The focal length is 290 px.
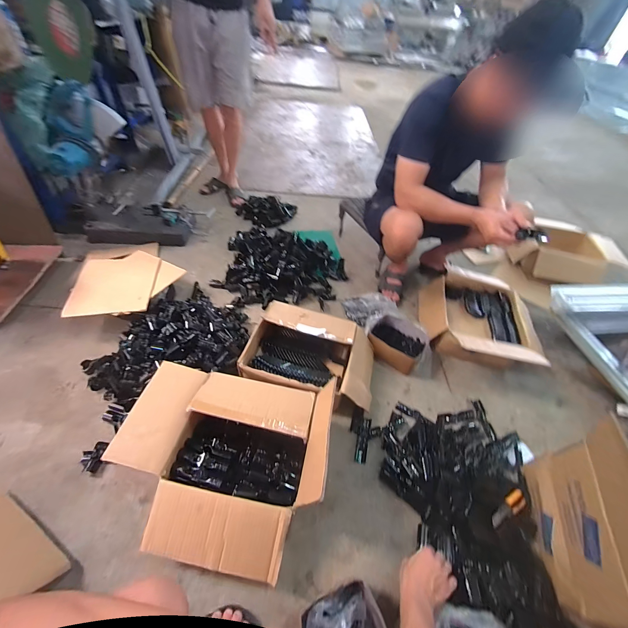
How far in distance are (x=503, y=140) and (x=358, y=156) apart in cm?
162.3

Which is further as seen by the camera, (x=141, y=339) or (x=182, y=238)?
(x=182, y=238)

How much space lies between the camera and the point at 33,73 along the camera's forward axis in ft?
3.960

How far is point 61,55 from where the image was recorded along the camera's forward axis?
1060 mm

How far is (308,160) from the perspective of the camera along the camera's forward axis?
2272mm

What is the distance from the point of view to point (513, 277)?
1.555 metres

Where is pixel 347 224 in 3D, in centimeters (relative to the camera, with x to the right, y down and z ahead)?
(17.2, -46.8, 151.0)

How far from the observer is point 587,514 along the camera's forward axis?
61.3 cm

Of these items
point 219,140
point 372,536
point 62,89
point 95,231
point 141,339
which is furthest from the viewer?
point 219,140

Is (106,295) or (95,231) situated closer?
(106,295)

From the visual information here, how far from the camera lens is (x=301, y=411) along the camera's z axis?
29.92 inches

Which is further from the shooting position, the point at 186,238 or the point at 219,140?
the point at 219,140

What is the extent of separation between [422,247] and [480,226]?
0.577 m

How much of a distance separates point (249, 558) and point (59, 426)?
65.2 cm

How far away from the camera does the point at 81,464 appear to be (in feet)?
2.478

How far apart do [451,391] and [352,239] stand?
867 millimetres

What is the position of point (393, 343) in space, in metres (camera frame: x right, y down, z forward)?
(0.304, 0.113, 1.099)

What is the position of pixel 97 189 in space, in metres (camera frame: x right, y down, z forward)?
(-1.011, -0.580, 1.347)

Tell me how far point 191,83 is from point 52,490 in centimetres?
176.4

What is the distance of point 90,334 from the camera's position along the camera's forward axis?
101.9cm

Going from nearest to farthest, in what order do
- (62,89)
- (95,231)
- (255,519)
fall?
1. (255,519)
2. (62,89)
3. (95,231)

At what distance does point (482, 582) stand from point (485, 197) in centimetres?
114.6

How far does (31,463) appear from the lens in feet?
2.480
